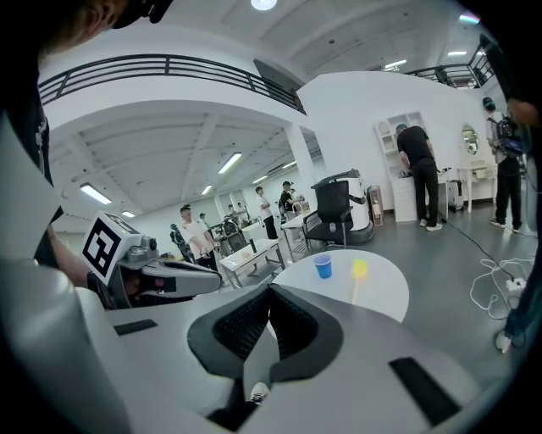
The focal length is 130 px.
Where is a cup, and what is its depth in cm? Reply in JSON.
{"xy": [323, 267], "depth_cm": 43.5}
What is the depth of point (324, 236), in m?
1.369
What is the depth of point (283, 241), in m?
3.435
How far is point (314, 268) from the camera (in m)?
0.541
